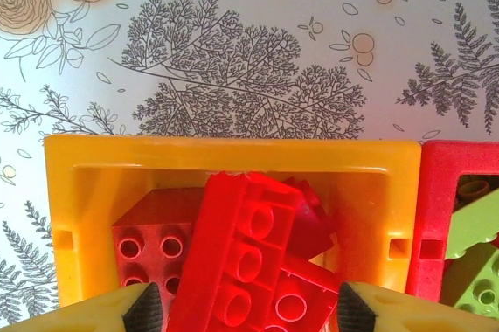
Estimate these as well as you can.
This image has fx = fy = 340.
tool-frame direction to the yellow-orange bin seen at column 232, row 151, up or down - Up.
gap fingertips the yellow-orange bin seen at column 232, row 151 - 0.04 m.
